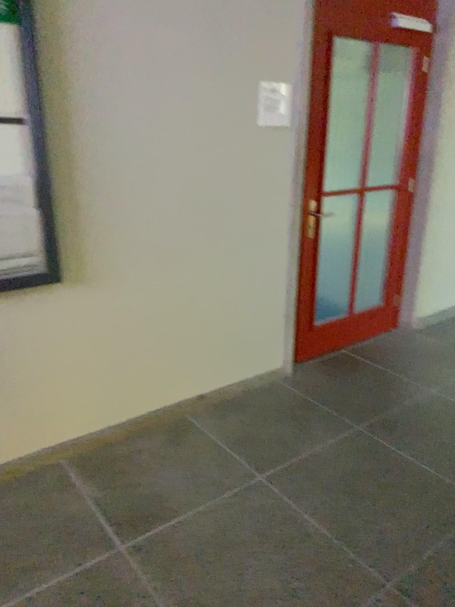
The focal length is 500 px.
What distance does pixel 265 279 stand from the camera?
9.67 feet

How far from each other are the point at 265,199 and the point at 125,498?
167cm

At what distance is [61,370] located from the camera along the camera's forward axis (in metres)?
2.29

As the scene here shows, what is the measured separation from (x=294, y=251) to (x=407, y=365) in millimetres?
1093

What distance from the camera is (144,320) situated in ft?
8.19

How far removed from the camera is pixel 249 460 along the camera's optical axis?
7.76 ft

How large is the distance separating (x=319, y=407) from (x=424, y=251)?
1.57 meters

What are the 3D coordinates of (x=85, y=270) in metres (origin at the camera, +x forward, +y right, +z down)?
(2.23, -0.63, -0.12)

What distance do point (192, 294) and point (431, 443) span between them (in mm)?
1428

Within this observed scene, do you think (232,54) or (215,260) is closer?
(232,54)

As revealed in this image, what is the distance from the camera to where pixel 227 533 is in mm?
1938

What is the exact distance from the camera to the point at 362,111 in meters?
3.73

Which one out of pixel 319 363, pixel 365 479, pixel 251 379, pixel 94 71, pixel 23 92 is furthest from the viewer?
pixel 319 363

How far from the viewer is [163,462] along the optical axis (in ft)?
7.66

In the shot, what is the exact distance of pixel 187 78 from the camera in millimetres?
2279

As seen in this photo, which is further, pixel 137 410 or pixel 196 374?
pixel 196 374

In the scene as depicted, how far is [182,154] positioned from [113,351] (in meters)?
1.00

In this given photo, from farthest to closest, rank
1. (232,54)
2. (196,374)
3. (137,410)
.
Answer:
(196,374) > (137,410) > (232,54)

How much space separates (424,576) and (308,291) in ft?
5.98

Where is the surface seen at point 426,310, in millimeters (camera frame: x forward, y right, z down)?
(3838, 1530, 105)

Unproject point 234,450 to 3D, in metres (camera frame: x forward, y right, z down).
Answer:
(2.44, 0.04, 0.75)

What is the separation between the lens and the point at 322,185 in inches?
158

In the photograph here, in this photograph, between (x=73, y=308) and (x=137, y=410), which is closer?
(x=73, y=308)
